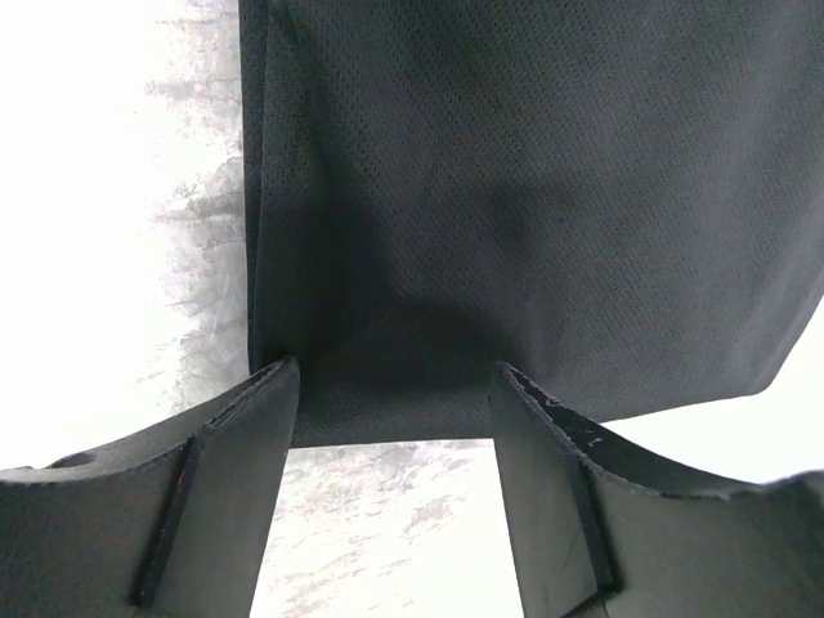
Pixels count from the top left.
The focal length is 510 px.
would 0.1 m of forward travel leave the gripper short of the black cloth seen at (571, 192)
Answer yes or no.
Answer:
No.
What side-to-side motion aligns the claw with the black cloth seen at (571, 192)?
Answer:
Right 0.053 m.
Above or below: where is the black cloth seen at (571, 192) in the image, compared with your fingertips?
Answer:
Above.
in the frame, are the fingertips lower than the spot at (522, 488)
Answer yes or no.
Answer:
No.
